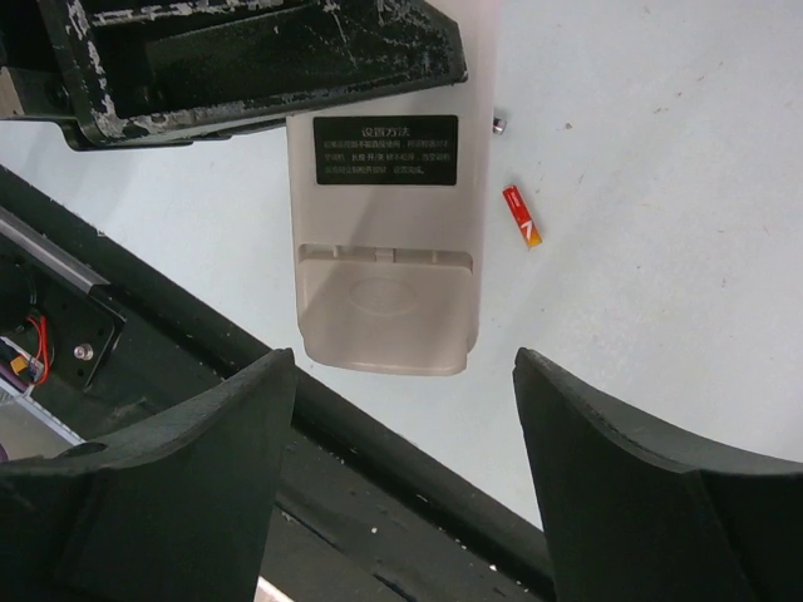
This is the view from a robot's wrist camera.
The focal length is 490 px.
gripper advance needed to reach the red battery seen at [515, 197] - 18 centimeters.
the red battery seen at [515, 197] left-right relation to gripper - Right.
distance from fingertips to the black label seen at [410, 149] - 6 centimeters.
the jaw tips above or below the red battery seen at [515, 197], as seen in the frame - Below.
